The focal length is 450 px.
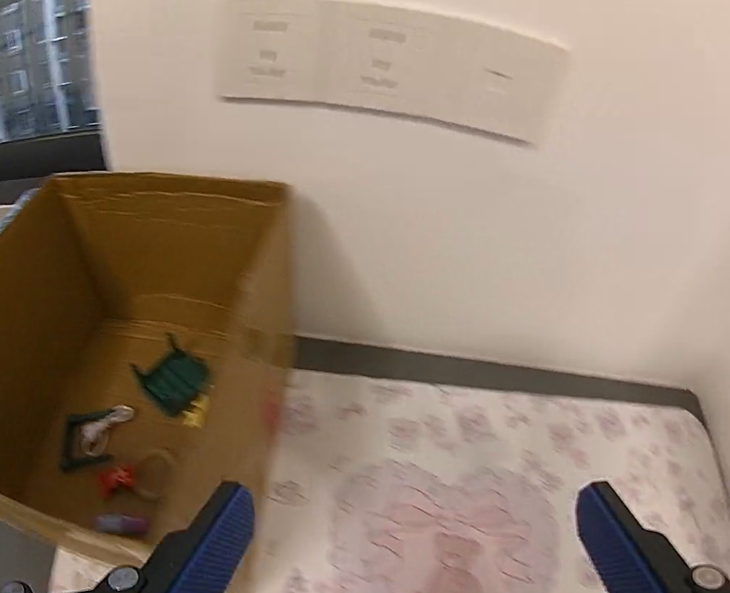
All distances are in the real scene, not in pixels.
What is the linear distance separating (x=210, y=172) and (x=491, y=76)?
243mm

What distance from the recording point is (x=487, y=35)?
0.264 m

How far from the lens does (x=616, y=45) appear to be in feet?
0.829

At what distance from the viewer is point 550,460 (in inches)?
16.70

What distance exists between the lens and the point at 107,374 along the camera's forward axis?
0.429 metres

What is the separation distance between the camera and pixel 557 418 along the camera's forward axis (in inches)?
18.31

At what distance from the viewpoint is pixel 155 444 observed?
0.380 metres

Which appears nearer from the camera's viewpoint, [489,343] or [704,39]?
[704,39]

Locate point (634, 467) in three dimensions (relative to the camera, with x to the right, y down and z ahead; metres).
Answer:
(0.317, 0.194, 0.423)

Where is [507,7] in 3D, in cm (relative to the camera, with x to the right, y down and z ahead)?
(9.0, -20.6, 25.0)

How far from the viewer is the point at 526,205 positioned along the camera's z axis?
0.366 metres

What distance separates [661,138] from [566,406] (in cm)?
32.8

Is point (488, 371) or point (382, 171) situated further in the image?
point (488, 371)

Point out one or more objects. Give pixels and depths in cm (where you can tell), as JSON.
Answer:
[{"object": "green rack", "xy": [174, 380], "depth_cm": 42.5}, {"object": "small purple tube", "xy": [120, 524], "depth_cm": 30.4}, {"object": "ring", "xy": [156, 470]}, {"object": "cardboard box", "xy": [45, 290], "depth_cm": 36.8}, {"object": "white cable", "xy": [91, 431]}]

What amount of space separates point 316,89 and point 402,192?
0.116 meters

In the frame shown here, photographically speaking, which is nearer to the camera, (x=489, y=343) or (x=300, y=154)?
(x=300, y=154)

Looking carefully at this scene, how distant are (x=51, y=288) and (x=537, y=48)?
0.486 m

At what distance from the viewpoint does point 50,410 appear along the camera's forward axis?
0.379 m
